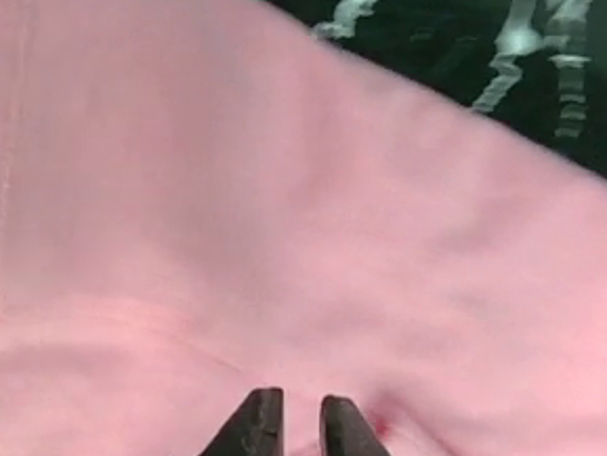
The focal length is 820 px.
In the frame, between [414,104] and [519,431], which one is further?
[519,431]

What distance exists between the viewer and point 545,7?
20.0cm

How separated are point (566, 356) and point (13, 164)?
0.149m

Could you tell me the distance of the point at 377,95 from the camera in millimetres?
188

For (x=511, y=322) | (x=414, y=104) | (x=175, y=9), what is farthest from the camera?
(x=511, y=322)

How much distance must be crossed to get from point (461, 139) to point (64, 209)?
0.091 metres

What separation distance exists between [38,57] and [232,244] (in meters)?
0.057

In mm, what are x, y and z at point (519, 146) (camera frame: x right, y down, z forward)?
(52, -19, 200)

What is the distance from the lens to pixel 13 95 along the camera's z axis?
6.25 inches

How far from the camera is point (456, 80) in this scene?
7.80 inches

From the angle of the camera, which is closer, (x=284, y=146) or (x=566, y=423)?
(x=284, y=146)

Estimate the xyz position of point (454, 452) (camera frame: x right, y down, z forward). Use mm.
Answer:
(42, 62, 221)

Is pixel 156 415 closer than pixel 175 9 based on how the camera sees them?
No

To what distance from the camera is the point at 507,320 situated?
0.214m

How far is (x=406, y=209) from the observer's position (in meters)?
0.197

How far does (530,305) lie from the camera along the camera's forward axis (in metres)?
0.215

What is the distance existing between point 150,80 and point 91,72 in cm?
1.2

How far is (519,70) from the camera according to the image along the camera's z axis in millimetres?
202

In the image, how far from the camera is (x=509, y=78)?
0.662 ft

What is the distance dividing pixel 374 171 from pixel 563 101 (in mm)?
54

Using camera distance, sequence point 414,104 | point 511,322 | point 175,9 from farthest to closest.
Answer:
point 511,322
point 414,104
point 175,9

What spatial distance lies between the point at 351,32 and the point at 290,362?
79 millimetres

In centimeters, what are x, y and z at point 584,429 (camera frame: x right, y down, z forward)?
(8.1, 5.8, 22.9)
